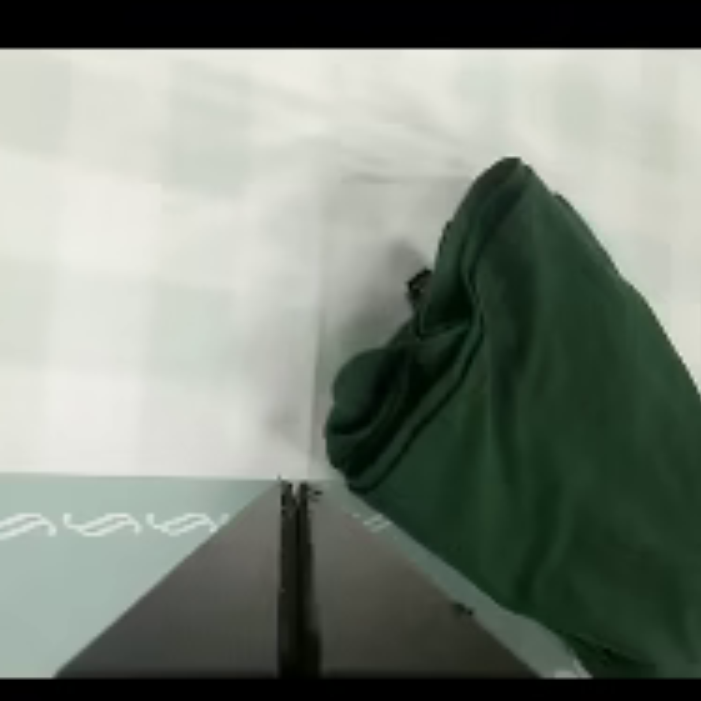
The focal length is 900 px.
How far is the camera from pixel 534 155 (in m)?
0.492

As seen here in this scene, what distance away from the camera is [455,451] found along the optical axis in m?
0.390

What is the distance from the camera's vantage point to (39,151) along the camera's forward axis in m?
0.331

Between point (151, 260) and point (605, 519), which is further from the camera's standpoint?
point (605, 519)

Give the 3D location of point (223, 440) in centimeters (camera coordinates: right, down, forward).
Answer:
(-5.3, 3.8, 37.3)

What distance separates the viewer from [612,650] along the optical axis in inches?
18.63

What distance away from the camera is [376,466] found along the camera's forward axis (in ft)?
1.222

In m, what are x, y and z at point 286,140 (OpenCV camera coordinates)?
(-0.028, -0.092, 0.397)

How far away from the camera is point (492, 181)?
40.8 centimetres

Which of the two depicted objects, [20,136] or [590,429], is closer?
[20,136]

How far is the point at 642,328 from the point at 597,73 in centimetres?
15.6

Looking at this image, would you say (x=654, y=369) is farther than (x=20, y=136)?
Yes

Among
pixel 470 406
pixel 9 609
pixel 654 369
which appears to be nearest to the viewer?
pixel 9 609

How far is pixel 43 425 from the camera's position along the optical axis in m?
0.329

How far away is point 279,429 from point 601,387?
16.5 cm

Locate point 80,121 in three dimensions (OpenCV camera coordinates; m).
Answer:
(-0.102, -0.087, 0.341)

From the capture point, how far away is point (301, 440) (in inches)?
15.65

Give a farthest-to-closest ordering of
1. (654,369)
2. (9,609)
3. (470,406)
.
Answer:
(654,369) → (470,406) → (9,609)

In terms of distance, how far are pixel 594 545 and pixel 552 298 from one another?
12.8 centimetres

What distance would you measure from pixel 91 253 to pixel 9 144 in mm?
48

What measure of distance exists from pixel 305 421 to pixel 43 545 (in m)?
0.125

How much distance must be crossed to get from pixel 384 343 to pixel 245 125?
0.388 feet

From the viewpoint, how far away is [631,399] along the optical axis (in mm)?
462
